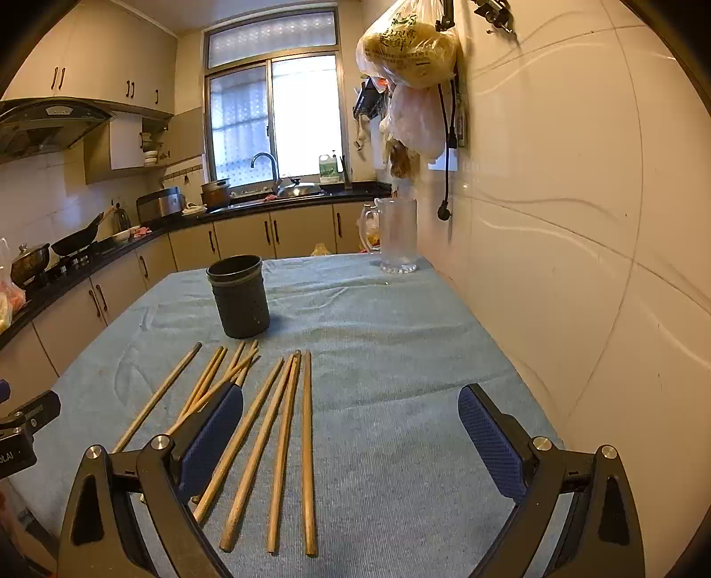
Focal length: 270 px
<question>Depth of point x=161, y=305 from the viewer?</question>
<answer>485mm</answer>
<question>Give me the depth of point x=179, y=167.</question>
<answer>1715mm</answer>
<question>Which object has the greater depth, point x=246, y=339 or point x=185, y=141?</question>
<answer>point x=185, y=141</answer>
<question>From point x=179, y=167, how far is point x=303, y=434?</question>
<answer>2383mm</answer>
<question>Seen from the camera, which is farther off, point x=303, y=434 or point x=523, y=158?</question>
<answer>point x=523, y=158</answer>
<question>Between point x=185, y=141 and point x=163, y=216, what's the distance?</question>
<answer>817mm</answer>
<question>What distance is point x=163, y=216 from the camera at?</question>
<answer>1388mm</answer>
